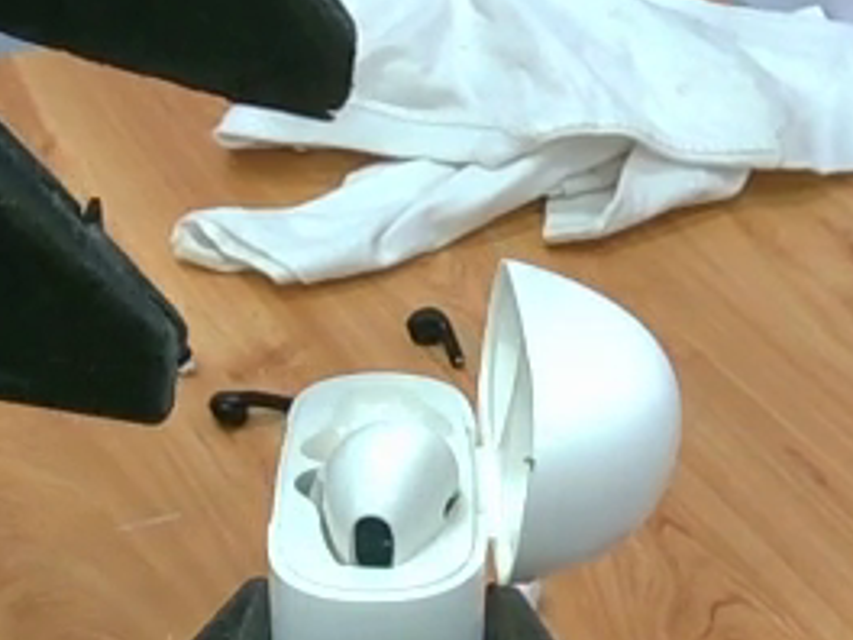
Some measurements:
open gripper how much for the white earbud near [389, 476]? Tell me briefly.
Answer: I'd say 13 mm.
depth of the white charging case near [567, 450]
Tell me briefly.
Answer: It's roughly 109 mm from the lens.
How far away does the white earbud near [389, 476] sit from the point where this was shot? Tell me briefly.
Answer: 116 mm or so.
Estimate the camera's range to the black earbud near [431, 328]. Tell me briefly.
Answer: That's 520 mm.
